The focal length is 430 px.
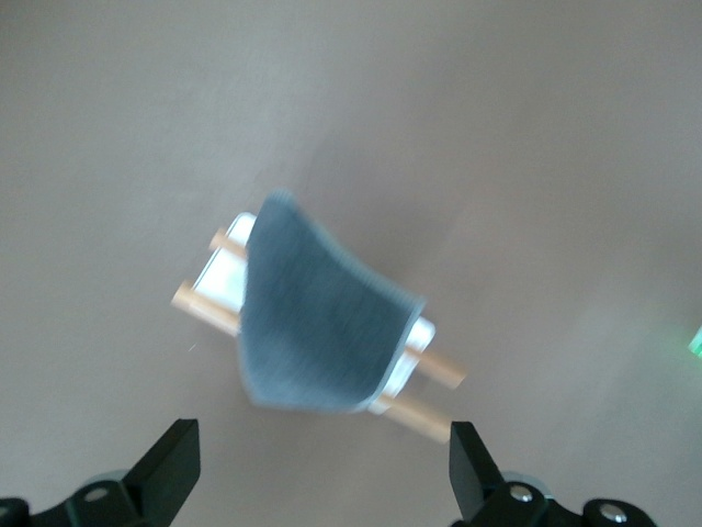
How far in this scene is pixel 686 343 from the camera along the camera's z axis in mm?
543

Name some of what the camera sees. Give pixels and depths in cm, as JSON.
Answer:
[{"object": "towel", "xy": [318, 329], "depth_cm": 29.8}]

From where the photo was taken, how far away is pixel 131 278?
15.56 inches

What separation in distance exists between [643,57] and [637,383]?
1.293 ft

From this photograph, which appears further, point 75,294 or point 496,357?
point 496,357

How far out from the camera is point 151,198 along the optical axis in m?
0.394

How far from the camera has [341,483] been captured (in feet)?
1.500

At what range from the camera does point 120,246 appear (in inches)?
15.39

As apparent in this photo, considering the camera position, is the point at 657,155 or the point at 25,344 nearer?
the point at 25,344

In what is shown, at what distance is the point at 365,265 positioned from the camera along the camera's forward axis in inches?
17.42

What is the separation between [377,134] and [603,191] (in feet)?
0.922

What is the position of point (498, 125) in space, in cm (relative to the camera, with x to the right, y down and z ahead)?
(15.7, -15.5, 46.1)

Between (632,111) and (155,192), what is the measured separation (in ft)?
1.755

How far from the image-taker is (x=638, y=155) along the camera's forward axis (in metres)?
0.503

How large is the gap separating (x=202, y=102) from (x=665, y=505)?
741mm

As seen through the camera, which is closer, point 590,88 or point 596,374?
point 590,88

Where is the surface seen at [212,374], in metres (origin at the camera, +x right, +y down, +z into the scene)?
(-0.141, 0.105, 0.419)

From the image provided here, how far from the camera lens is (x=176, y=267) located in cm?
40.3
